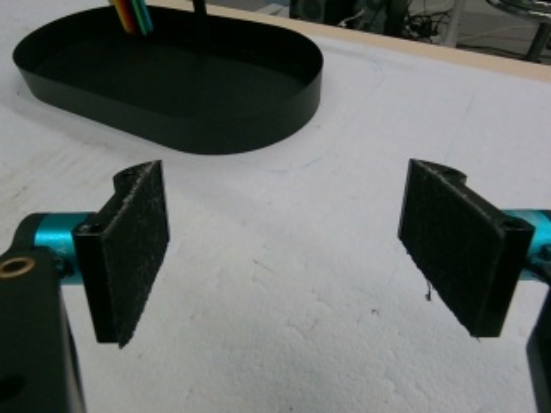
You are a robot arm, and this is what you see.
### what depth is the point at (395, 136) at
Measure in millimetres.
around 268 millimetres

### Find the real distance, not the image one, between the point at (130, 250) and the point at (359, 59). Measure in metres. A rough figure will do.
around 0.32 metres

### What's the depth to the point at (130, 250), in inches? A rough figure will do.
around 3 inches

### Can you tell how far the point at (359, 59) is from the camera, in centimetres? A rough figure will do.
around 35 centimetres

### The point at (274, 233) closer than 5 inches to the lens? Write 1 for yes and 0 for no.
0

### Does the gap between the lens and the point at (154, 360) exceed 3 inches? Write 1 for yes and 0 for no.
1

